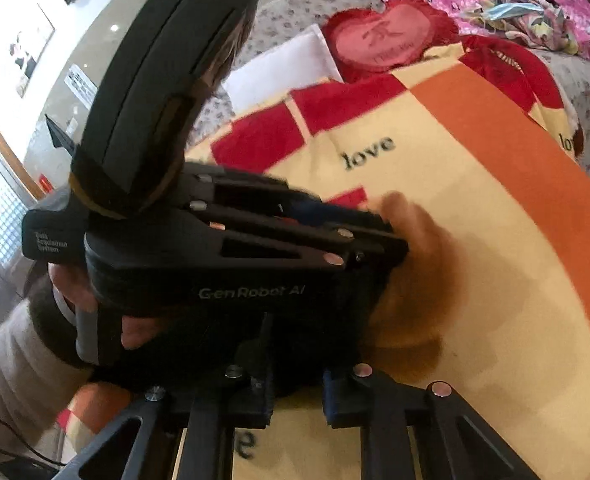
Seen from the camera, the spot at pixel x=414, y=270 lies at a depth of 5.1 in.
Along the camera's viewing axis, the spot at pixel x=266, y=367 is 3.2 in out.
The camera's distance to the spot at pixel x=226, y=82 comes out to 31.4 in.
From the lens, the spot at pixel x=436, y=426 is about 1.9 in away.
